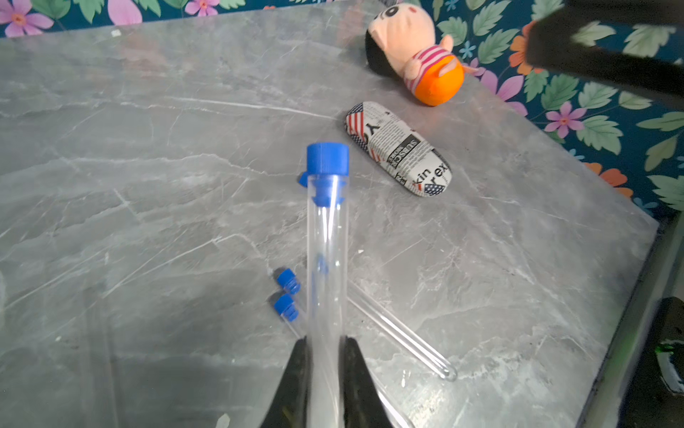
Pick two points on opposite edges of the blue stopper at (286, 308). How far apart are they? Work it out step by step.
Physical span ~ 2.2 cm
Opposite edges: (279, 298), (295, 319)
Span in the image = sqrt((295 - 279)**2 + (319 - 298)**2) = 26 px
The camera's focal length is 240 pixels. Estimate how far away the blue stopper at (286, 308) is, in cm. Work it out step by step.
Depth = focal length * physical span / span in the image = 240 * 2.2 / 26 = 20.3 cm
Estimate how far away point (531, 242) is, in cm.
30.9
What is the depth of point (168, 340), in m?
0.191
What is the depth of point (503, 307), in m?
0.258
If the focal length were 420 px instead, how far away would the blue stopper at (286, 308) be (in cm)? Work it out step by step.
Depth = focal length * physical span / span in the image = 420 * 2.2 / 26 = 35.5 cm
